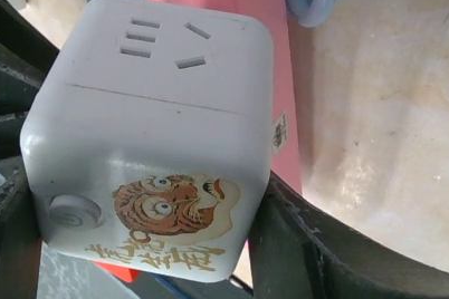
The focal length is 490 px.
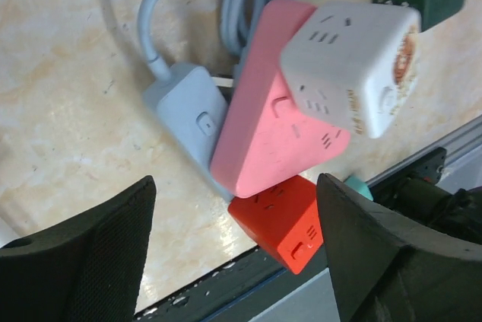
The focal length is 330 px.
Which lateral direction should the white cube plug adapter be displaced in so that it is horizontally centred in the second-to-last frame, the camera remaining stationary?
right

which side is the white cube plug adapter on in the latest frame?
right

